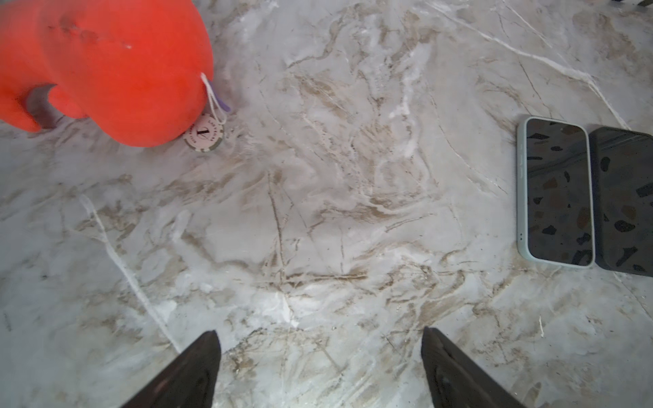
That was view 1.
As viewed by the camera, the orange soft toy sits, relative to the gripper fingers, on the left.
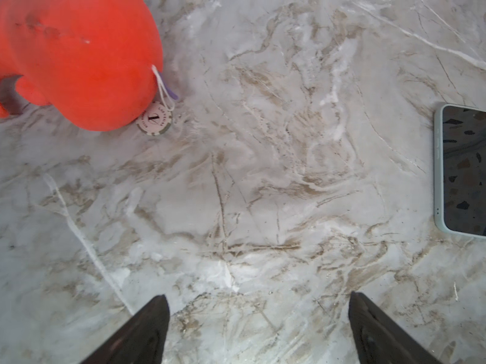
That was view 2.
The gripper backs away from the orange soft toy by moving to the right.
